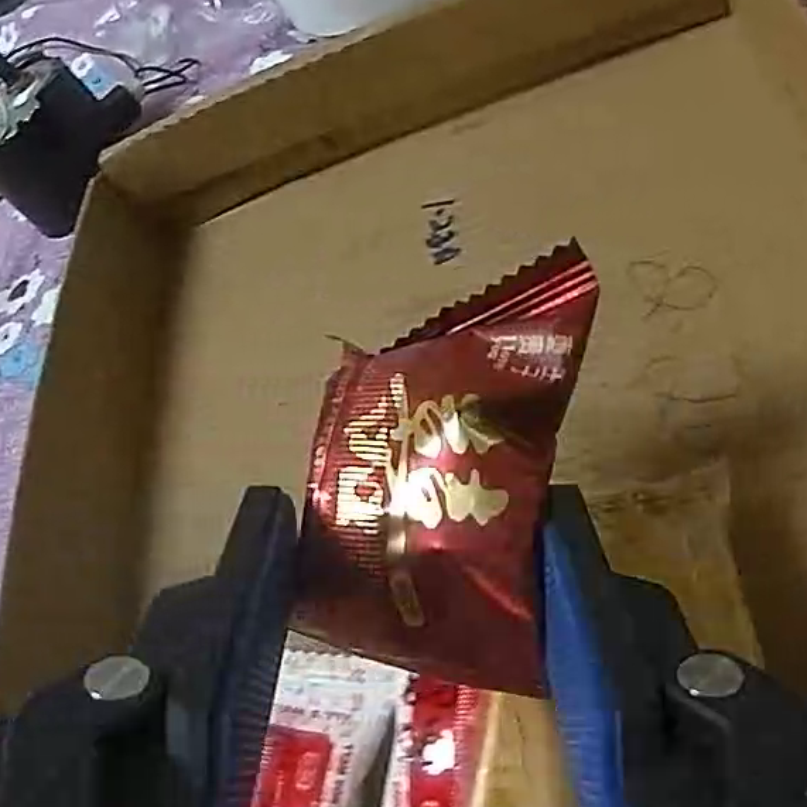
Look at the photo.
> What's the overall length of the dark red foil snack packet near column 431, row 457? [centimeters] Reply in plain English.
I'd say 5.4 centimeters.
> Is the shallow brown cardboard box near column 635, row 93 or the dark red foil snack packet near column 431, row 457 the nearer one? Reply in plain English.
The dark red foil snack packet is closer.
